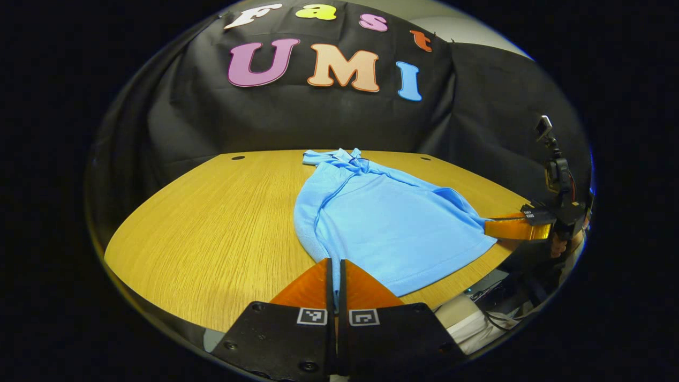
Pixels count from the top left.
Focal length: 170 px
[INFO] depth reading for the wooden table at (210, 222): 20.3 cm
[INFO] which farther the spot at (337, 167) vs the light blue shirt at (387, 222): the spot at (337, 167)
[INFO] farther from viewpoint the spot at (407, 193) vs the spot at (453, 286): the spot at (407, 193)
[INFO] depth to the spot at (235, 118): 57.7 cm
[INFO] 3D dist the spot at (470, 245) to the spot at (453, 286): 9.2 cm
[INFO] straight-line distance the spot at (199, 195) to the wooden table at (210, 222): 13.4 cm
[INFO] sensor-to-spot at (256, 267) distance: 14.9 cm
